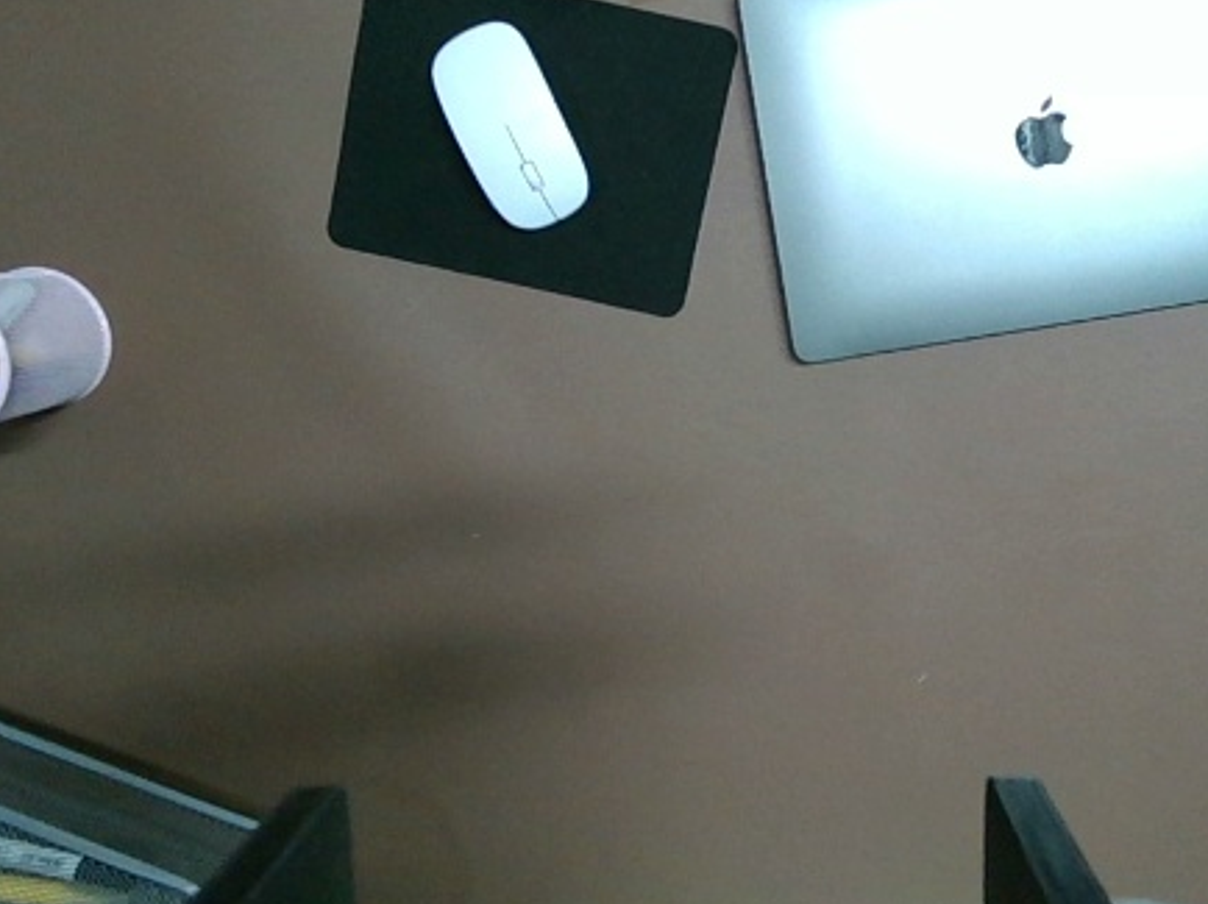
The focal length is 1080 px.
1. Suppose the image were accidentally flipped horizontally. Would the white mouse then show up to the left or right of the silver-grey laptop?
Right
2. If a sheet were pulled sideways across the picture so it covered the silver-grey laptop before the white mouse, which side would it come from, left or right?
Right
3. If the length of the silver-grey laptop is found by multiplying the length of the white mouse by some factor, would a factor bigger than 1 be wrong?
No
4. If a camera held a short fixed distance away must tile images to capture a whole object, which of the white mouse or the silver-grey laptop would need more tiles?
The silver-grey laptop
